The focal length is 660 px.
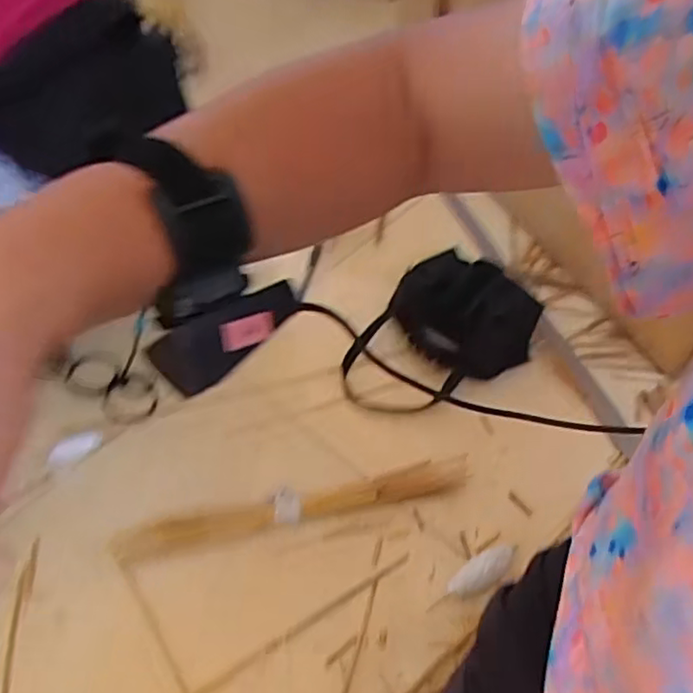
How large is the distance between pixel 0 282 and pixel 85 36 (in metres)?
0.497

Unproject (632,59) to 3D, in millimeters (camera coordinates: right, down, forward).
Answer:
(100, -99, 227)

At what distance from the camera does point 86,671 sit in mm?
727

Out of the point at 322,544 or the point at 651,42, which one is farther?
the point at 322,544

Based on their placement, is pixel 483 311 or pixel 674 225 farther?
pixel 483 311

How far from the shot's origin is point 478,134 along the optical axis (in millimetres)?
306

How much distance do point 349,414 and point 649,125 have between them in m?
0.689

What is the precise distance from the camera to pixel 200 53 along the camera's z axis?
1.356 m

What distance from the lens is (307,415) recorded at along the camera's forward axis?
2.951 feet

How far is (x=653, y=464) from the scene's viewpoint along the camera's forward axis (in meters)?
0.290

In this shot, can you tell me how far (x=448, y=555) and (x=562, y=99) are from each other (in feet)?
1.987

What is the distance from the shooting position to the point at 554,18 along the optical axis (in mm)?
252

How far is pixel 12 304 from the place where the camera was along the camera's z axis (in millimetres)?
235

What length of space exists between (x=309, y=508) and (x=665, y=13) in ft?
2.201

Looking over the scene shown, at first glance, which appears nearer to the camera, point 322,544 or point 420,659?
point 420,659

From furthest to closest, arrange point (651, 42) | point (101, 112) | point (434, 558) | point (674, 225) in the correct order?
1. point (434, 558)
2. point (101, 112)
3. point (674, 225)
4. point (651, 42)

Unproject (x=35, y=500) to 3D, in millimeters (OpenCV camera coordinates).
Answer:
(-360, 186, 823)

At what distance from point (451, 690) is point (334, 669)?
0.300 metres

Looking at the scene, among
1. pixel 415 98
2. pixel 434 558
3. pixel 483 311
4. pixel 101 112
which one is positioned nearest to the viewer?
pixel 415 98

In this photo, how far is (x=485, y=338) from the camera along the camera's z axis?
0.876 meters

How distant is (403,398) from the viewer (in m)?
0.899

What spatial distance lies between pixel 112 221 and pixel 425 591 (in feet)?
1.995

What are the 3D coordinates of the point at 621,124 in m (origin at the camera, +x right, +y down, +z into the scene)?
(0.103, -0.081, 0.240)
